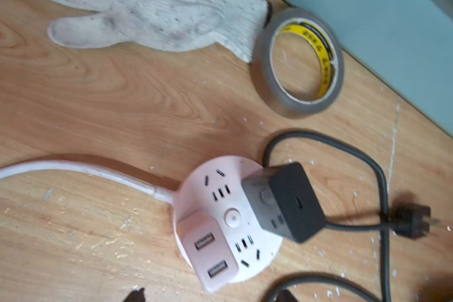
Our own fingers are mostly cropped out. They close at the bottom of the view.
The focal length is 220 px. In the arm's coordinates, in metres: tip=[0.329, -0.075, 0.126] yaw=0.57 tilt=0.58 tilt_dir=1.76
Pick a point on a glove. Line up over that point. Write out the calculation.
Glove: pixel (154, 16)
Spot straight below the gripper: (190, 269)
Offset right in the picture ≈ -0.023 m
Offset up in the picture ≈ 0.192 m
Picture right, in the arm's axes = (cos(yaw), sin(yaw)) = (cos(0.57), sin(0.57)) = (0.842, 0.540)
Picture up, in the arm's axes = (-sin(yaw), cos(yaw)) = (-0.540, 0.842)
Move = offset right * picture right + offset up * picture up = -0.023 * (0.842, 0.540) + 0.192 * (-0.540, 0.842) = (-0.123, 0.149) m
New position = tip + move = (0.329, -0.075) + (-0.123, 0.149) = (0.206, 0.074) m
Distance to move = sqrt((-0.123)^2 + 0.149^2) = 0.193 m
Lined up before the move (within 0.02 m)? 0.193 >= 0.02, so no
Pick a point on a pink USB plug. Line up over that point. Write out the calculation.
Pink USB plug: pixel (208, 254)
Spot straight below the gripper: (190, 269)
Offset right in the picture ≈ 0.011 m
Offset up in the picture ≈ 0.008 m
Picture right, in the arm's axes = (cos(yaw), sin(yaw)) = (cos(0.57), sin(0.57)) = (0.842, 0.540)
Picture up, in the arm's axes = (-sin(yaw), cos(yaw)) = (-0.540, 0.842)
Move = offset right * picture right + offset up * picture up = 0.011 * (0.842, 0.540) + 0.008 * (-0.540, 0.842) = (0.005, 0.013) m
New position = tip + move = (0.329, -0.075) + (0.005, 0.013) = (0.334, -0.062) m
Distance to move = sqrt(0.005^2 + 0.013^2) = 0.014 m
Lined up before the move (within 0.02 m)? 0.014 < 0.02, so yes
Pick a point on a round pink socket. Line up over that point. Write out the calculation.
Round pink socket: pixel (228, 219)
Spot straight below the gripper: (190, 269)
Offset right in the picture ≈ 0.039 m
Offset up in the picture ≈ 0.022 m
Picture right, in the arm's axes = (cos(yaw), sin(yaw)) = (cos(0.57), sin(0.57)) = (0.842, 0.540)
Picture up, in the arm's axes = (-sin(yaw), cos(yaw)) = (-0.540, 0.842)
Move = offset right * picture right + offset up * picture up = 0.039 * (0.842, 0.540) + 0.022 * (-0.540, 0.842) = (0.021, 0.040) m
New position = tip + move = (0.329, -0.075) + (0.021, 0.040) = (0.350, -0.035) m
Distance to move = sqrt(0.021^2 + 0.040^2) = 0.045 m
Lined up before the move (within 0.02 m)? 0.045 >= 0.02, so no
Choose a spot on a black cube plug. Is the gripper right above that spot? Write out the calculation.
Black cube plug: pixel (283, 203)
Spot straight below the gripper: (190, 269)
Offset right in the picture ≈ 0.059 m
Offset up in the picture ≈ 0.037 m
Picture right, in the arm's axes = (cos(yaw), sin(yaw)) = (cos(0.57), sin(0.57)) = (0.842, 0.540)
Picture up, in the arm's axes = (-sin(yaw), cos(yaw)) = (-0.540, 0.842)
Move = offset right * picture right + offset up * picture up = 0.059 * (0.842, 0.540) + 0.037 * (-0.540, 0.842) = (0.030, 0.063) m
New position = tip + move = (0.329, -0.075) + (0.030, 0.063) = (0.359, -0.012) m
Distance to move = sqrt(0.030^2 + 0.063^2) = 0.070 m
Lined up (within 0.02 m)? 0.070 >= 0.02, so no
